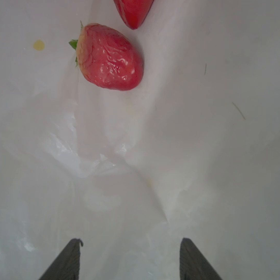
- distance camera to the spot at pixel (248,119) (mm): 104
- measured depth of the red strawberry at (109,57) (mm): 131
- depth of the spot at pixel (131,22) (mm): 124
- sensor-to-spot at pixel (126,86) distance (mm): 144
